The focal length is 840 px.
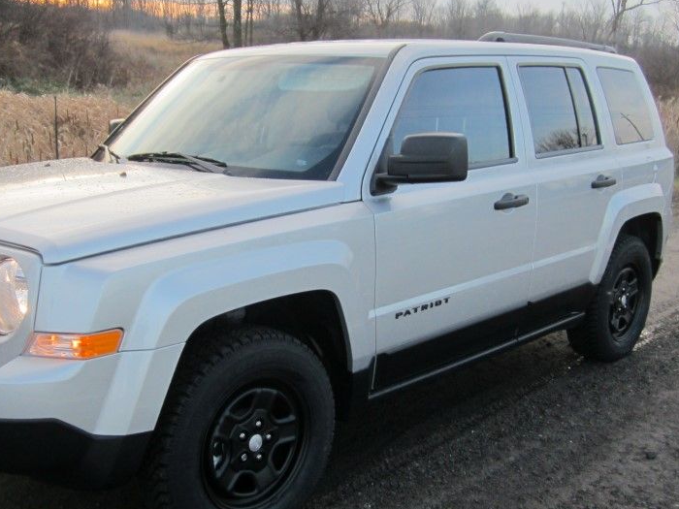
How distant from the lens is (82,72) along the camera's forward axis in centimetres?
2487

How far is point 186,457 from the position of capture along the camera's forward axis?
2.93 meters

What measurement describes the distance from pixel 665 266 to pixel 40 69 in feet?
64.8

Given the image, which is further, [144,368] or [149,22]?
[149,22]

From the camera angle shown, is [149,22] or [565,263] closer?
[565,263]

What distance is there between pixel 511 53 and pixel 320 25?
24.4 m

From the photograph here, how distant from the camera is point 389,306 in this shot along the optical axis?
3670 mm

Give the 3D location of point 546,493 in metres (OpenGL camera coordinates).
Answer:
(0.92, -1.07, -3.80)

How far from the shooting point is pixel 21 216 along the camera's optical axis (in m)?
2.92

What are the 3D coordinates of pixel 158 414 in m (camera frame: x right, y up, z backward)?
(-0.62, -0.55, -2.82)

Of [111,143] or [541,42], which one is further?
[541,42]

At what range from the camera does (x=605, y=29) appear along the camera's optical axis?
34872 millimetres

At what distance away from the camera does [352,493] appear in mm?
3718

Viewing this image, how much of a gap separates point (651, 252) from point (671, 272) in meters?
2.41

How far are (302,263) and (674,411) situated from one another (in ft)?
8.95

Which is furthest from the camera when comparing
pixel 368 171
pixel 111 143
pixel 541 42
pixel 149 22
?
pixel 149 22

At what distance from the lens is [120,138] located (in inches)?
174

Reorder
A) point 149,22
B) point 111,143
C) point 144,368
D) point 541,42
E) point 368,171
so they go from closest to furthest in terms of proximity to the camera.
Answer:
point 144,368 → point 368,171 → point 111,143 → point 541,42 → point 149,22

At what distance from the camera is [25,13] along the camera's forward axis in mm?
24062

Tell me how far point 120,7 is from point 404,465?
184ft

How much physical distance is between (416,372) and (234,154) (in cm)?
133

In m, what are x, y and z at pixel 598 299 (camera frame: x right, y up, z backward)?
(1.61, -0.28, -5.34)

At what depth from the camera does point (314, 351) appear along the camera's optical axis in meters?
3.61
